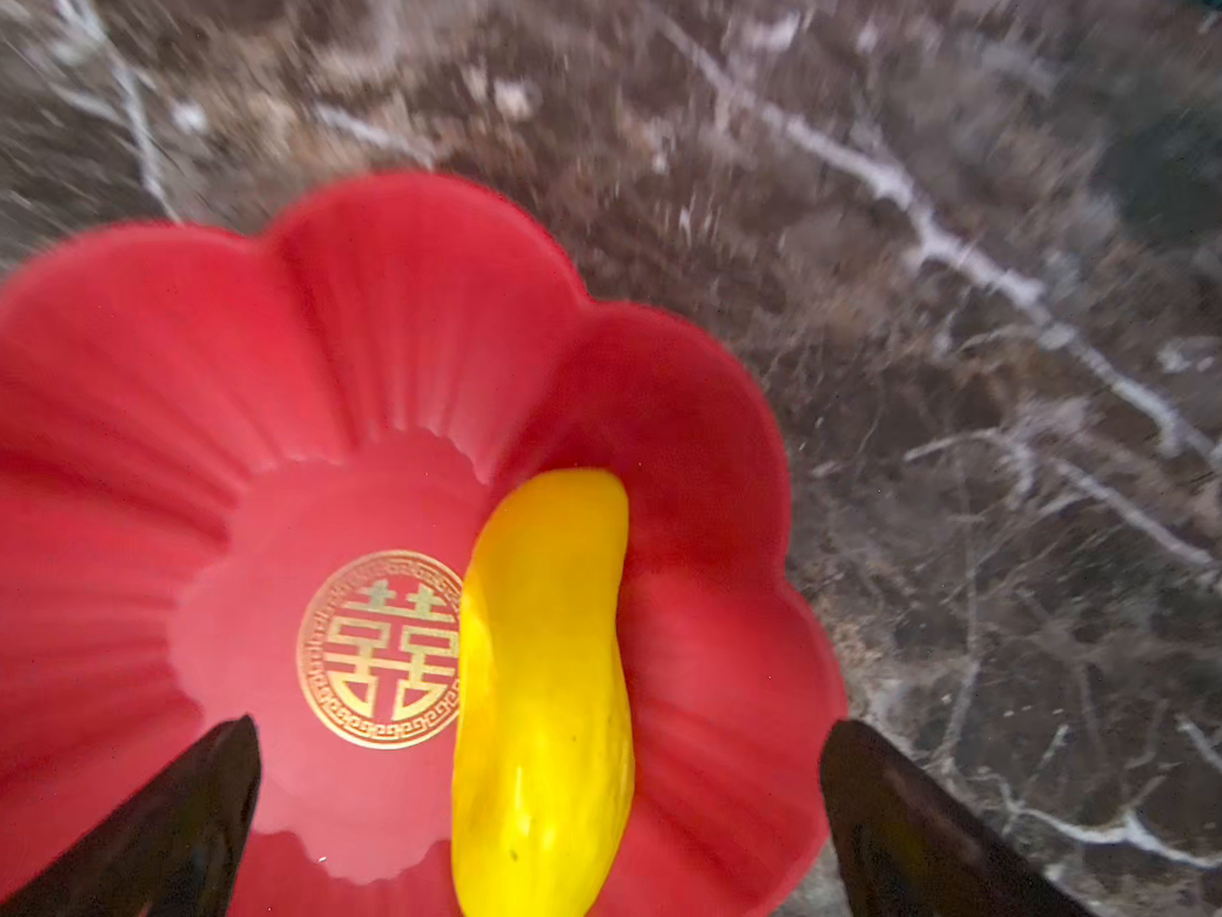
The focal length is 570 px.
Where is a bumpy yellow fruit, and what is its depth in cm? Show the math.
Position in the image: (545, 725)
Edges: (460, 691), (626, 696)
Size in pixels = sqrt((626 - 460)**2 + (696 - 691)**2) = 166 px
Actual size ~ 4.5 cm
Distance = focal length * actual size / size in pixels = 570 * 4.5 / 166 = 15.5 cm
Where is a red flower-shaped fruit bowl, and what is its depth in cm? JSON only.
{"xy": [236, 434], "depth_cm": 17.8}
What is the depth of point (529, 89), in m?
0.205
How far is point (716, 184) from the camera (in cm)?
21.3
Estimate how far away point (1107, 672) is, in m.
0.225
